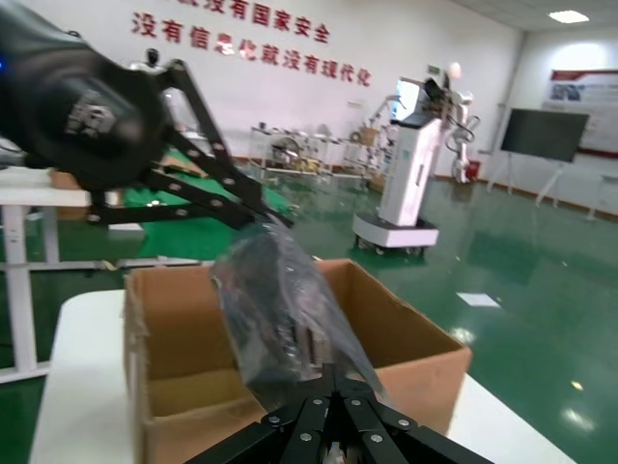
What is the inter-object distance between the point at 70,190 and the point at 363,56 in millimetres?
6209

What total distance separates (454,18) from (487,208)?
11.626 ft

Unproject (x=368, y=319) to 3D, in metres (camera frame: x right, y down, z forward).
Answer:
(0.081, 0.120, 0.536)

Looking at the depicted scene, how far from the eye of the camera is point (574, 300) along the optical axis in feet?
9.79

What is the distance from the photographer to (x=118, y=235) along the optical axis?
277.3cm

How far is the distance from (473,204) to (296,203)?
3299mm

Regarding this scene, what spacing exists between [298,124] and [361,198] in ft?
6.20

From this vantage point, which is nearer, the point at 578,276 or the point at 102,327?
the point at 102,327

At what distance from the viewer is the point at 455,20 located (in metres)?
6.81

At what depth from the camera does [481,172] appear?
7.88 metres

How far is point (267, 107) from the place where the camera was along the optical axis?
617.3 cm

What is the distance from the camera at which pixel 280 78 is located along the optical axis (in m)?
6.11

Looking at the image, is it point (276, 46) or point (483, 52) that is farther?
point (483, 52)

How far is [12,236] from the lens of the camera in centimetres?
118.5

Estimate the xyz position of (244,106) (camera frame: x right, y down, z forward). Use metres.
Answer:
(-1.061, -2.043, 6.052)

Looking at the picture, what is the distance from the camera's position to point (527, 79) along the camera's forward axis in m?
7.07

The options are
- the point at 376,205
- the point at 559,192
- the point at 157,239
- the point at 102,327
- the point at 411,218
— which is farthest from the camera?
the point at 559,192
